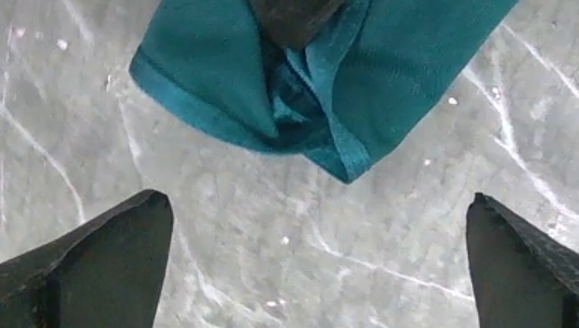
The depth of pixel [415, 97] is 0.206 metres.
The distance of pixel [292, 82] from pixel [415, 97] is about 0.040 metres.
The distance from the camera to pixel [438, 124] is 0.217 metres.
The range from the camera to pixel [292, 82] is 0.208 metres.
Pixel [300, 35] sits 0.197 metres from the camera.
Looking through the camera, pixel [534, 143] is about 0.213 metres away.
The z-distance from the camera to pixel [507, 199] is 0.221 metres.
